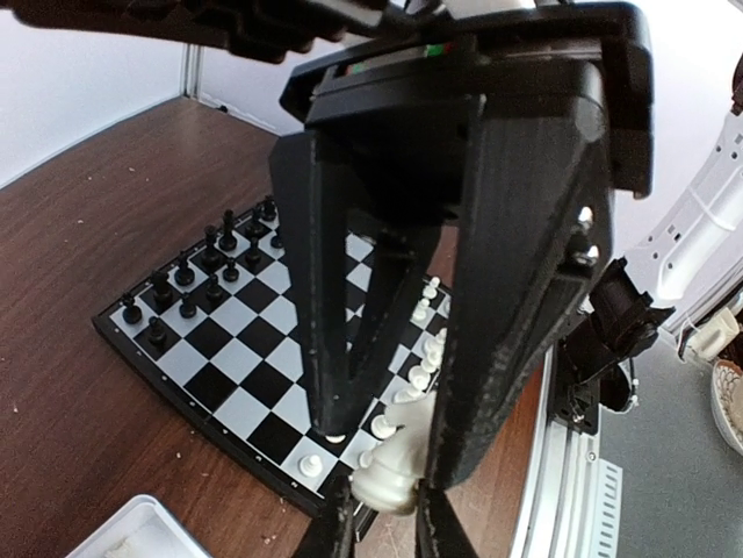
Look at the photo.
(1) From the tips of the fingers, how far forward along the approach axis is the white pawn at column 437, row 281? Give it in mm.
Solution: Roughly 326 millimeters ahead of the tips.
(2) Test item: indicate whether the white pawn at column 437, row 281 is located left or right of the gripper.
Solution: Right, that's it.
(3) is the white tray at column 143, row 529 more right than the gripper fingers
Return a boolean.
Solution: False
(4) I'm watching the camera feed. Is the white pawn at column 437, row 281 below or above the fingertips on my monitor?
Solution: In the picture, the white pawn at column 437, row 281 is above the fingertips.
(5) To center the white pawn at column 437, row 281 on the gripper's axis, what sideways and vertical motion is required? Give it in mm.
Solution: Move 56 millimeters right and 79 millimeters down.
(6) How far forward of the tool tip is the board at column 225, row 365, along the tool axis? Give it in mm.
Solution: 177 millimeters from the fingertips.
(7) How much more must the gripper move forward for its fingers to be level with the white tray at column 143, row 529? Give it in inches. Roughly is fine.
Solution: Around 2 inches forward.
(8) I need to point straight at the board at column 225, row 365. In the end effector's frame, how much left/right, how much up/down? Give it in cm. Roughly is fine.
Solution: The gripper should go 13 centimeters left and 9 centimeters down.
